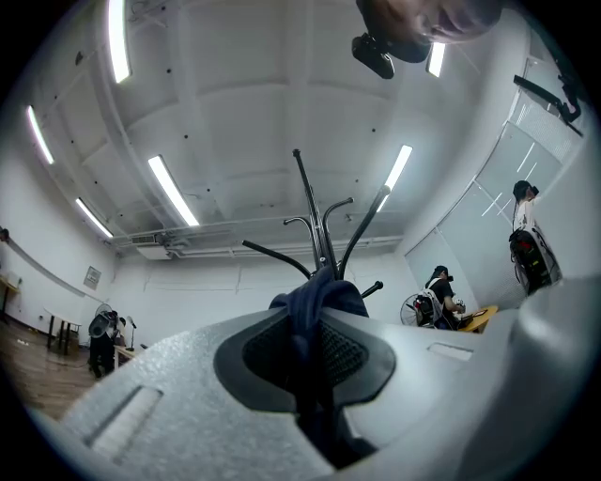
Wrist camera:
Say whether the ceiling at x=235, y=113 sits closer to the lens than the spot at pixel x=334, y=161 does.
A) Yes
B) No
A
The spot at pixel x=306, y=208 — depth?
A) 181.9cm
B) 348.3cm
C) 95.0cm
B
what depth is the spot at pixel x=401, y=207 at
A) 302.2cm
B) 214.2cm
A
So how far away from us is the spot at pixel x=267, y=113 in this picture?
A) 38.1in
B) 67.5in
B
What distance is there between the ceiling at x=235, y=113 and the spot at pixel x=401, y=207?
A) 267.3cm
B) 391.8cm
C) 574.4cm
B
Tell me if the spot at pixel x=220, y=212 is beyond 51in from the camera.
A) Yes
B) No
A
